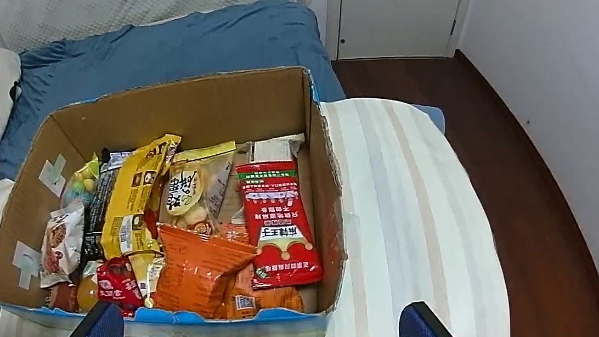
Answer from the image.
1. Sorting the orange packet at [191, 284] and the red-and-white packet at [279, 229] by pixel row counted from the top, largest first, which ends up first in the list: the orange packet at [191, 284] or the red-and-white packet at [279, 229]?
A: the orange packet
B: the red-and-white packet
A
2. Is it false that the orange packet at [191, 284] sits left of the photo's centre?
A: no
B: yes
A
